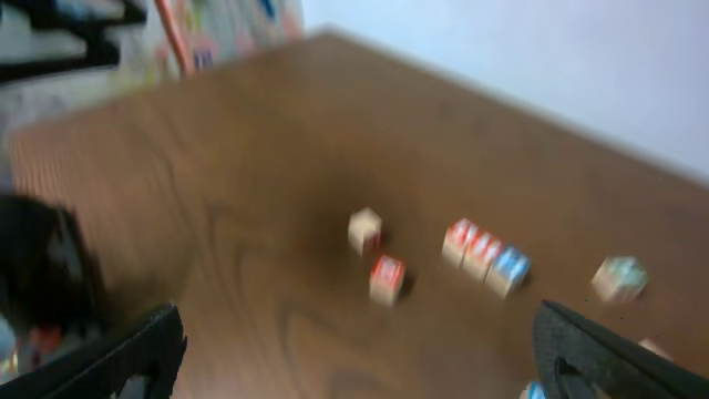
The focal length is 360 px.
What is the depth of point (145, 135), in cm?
67.1
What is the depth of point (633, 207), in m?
0.483
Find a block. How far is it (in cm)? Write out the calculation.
Pixel: (388, 272)
Endpoints: (378, 302), (393, 259)
Size in pixels = √((393 − 378)² + (302 − 259)²) = 46 px
Physical size ≈ 5.1 cm
Distance = focal length × physical size ÷ size in pixels = 360 × 5.1 ÷ 46 = 39.9 cm
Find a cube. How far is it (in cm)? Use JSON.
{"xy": [618, 282], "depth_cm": 37.0}
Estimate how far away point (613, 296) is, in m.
0.383
